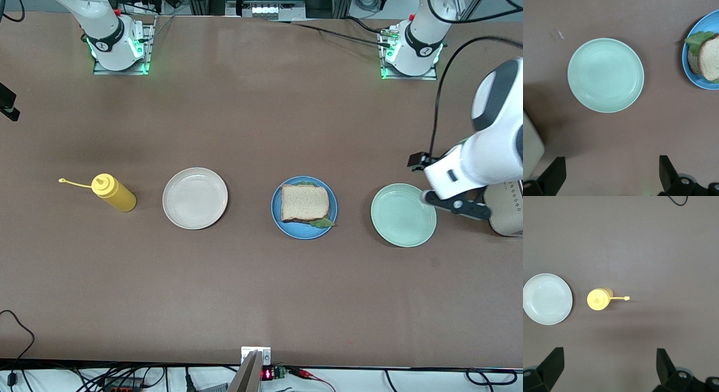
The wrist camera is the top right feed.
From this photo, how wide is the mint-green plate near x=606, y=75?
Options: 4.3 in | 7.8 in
7.8 in
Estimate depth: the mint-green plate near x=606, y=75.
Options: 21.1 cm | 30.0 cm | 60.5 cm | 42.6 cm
42.6 cm
